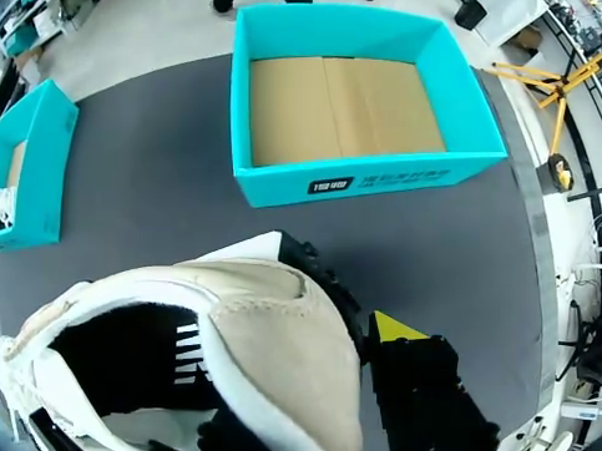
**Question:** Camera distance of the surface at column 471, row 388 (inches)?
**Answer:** 14.2 in

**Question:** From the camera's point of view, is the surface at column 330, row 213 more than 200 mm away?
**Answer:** yes

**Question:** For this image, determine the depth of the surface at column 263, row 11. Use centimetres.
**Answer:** 31.3 cm

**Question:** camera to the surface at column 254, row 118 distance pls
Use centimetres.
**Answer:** 41.1 cm

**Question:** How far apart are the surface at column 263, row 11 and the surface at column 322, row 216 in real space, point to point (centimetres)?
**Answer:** 34.9 cm

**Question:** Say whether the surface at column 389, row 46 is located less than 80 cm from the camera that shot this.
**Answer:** yes

